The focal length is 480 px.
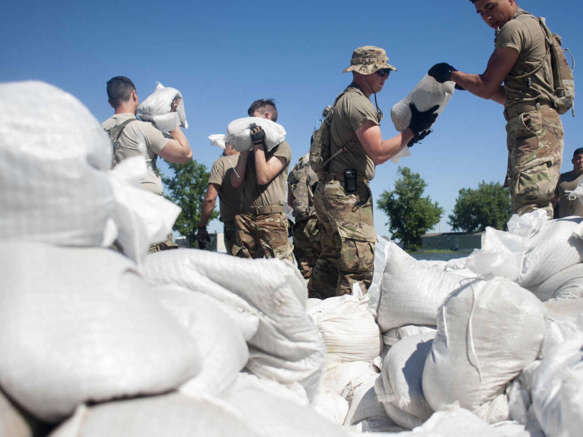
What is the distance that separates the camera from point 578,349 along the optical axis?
1.25 metres

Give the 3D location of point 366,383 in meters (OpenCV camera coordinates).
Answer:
(0.26, 0.58, 1.70)

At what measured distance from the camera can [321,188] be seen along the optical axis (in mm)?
3094

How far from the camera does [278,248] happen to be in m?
3.99

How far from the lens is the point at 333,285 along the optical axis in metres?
3.25

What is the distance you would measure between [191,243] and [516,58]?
44.7 ft

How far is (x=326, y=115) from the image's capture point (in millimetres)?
3504

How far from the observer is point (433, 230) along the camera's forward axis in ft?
134

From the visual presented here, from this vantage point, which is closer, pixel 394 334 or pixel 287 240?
pixel 394 334

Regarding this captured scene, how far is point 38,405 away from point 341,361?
4.44 ft

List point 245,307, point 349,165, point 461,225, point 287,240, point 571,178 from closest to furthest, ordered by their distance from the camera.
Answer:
point 245,307
point 349,165
point 287,240
point 571,178
point 461,225

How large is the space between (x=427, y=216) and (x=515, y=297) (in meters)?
39.1

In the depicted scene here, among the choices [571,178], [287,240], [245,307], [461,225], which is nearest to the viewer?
[245,307]

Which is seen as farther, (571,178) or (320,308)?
(571,178)

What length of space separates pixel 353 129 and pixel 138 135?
4.37ft

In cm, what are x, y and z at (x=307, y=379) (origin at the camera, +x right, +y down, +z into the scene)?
(4, 43, 127)

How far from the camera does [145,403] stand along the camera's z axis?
2.09 feet

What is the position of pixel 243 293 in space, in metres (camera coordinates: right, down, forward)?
(-0.12, 0.18, 1.16)

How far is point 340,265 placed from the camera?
295 centimetres

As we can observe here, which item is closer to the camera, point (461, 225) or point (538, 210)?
point (538, 210)

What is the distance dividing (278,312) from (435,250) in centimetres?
3879

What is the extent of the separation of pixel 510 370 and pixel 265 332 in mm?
668

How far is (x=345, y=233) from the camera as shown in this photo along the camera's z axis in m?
2.90
